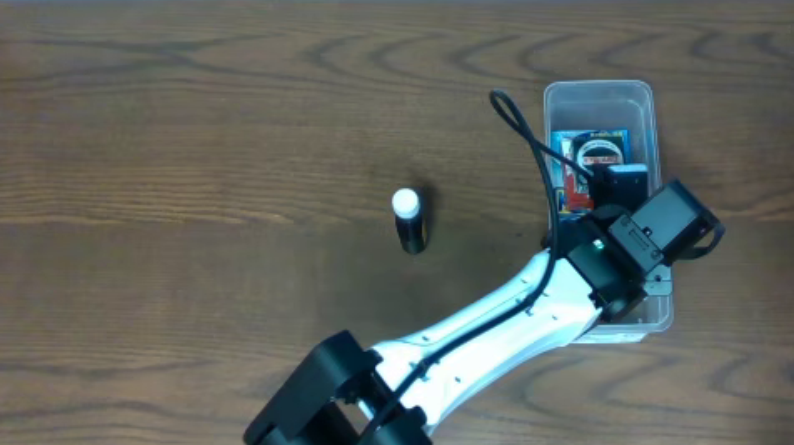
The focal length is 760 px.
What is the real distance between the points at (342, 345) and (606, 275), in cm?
20.9
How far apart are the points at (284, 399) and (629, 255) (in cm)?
29.9
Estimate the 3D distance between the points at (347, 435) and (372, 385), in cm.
5.6
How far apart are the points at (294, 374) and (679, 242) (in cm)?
33.3
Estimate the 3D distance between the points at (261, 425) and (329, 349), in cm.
7.7
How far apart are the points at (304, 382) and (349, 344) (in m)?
0.036
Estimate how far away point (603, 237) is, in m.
0.588
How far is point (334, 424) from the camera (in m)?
0.499
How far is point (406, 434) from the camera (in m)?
0.442
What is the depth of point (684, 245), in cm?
63.2
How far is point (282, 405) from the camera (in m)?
0.473
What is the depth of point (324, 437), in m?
0.487
